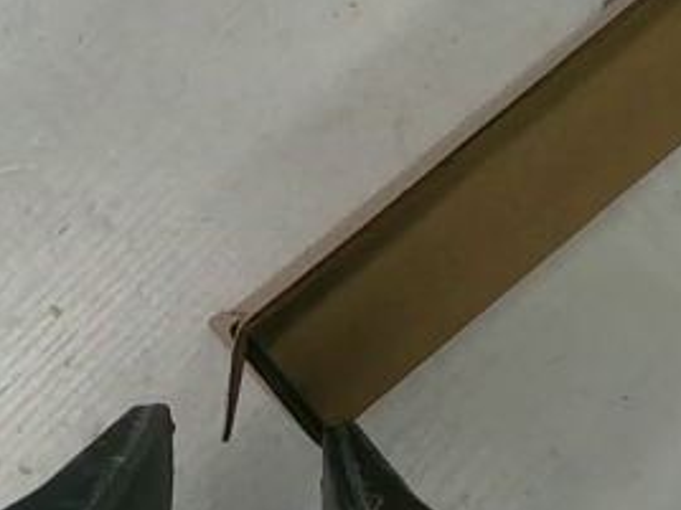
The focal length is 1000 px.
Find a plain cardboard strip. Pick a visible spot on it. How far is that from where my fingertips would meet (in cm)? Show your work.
Where the fingertips would meet: pixel (243, 438), depth ≈ 14.9 cm
Plain cardboard strip: pixel (392, 285), depth ≈ 16.5 cm
Ahead = object depth - fingertip depth = 16.5 - 14.9 = 1.6 cm
Right of the fingertips ≈ 2.4 cm
Down from the fingertips ≈ -2.3 cm
Distance = sqrt(ahead^2 + right^2 + down^2) = sqrt(1.6^2 + 2.4^2 + (-2.3)^2) = 3.7 cm
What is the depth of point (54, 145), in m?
0.247
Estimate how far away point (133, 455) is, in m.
0.121
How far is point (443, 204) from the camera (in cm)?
16.5
